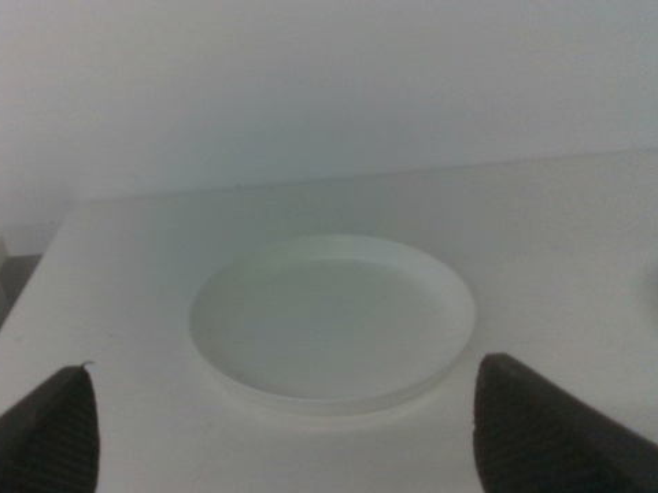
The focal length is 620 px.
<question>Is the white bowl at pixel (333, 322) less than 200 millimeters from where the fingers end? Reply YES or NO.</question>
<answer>NO</answer>
